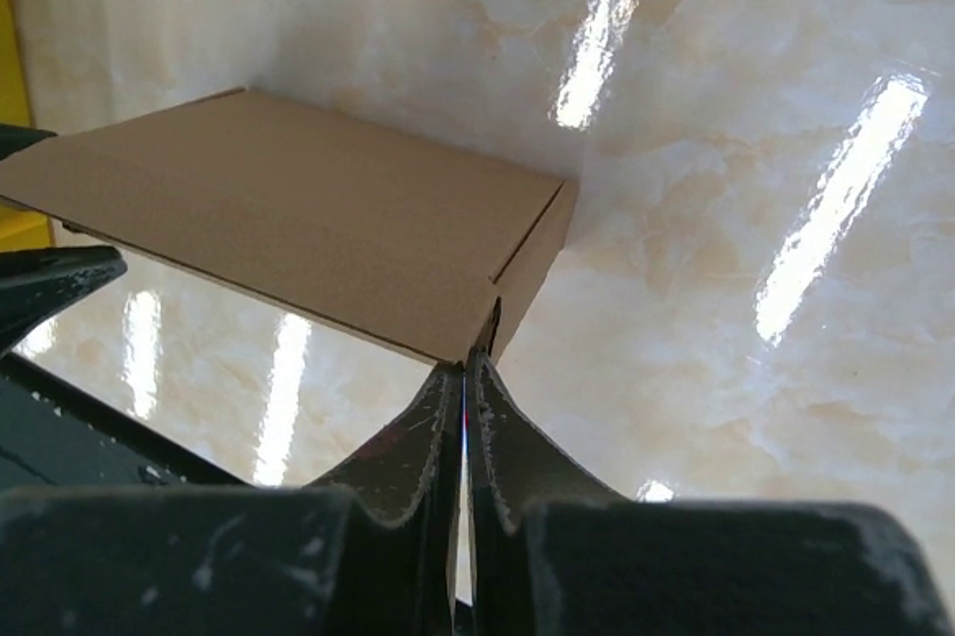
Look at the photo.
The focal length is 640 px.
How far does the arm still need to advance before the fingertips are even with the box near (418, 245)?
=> about 2.5 cm
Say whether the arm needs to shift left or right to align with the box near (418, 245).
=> left
